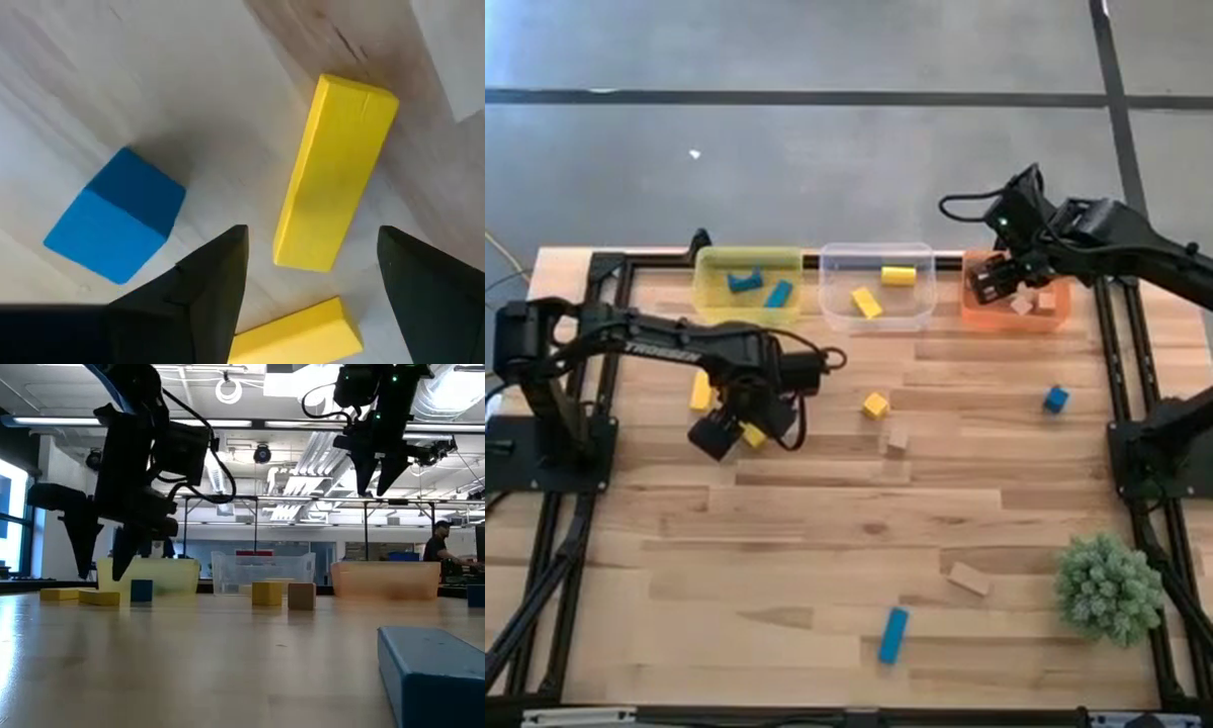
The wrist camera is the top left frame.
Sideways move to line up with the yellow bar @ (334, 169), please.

Right by 0.5 cm

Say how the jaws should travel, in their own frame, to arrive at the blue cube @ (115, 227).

Left by 6.5 cm, then up by 0.8 cm, then back by 0.5 cm

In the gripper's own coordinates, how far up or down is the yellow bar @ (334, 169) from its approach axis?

Up by 2.3 cm

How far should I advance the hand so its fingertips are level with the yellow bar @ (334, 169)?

0.7 cm

